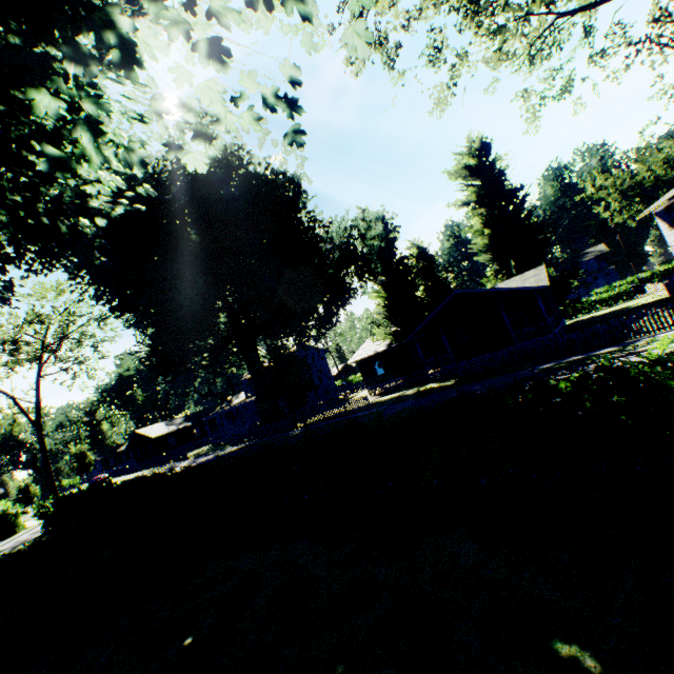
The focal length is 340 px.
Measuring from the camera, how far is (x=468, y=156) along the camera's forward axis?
3988 centimetres

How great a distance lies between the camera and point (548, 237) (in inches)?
1494

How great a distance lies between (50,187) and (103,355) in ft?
121

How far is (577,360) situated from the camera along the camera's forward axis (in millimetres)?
16828

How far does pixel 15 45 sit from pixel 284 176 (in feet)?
77.8

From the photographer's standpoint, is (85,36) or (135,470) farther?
(135,470)

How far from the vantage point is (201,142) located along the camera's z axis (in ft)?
17.2

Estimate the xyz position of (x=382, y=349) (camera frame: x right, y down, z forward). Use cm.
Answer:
(497, 131, 3656)

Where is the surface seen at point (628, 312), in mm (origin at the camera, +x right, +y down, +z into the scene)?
(26016, -2211, 30109)

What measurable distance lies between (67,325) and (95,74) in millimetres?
38171

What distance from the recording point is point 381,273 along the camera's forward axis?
36.6 metres

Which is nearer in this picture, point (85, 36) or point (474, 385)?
point (85, 36)

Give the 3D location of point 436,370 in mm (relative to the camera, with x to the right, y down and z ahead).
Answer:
(8610, 2870, 29156)

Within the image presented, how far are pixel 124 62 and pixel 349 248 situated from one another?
29.7 m

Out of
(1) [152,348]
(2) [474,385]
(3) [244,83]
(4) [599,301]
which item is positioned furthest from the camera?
(4) [599,301]

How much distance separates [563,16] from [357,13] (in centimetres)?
703

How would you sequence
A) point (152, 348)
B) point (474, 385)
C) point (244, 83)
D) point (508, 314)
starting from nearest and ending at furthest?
point (244, 83), point (474, 385), point (508, 314), point (152, 348)

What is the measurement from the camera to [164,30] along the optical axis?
13.6 feet

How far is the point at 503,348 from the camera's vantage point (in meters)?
27.8

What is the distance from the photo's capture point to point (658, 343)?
16.8ft

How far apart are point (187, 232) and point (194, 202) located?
149 inches

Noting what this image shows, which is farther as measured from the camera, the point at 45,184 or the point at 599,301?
the point at 599,301

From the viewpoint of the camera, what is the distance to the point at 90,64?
442cm
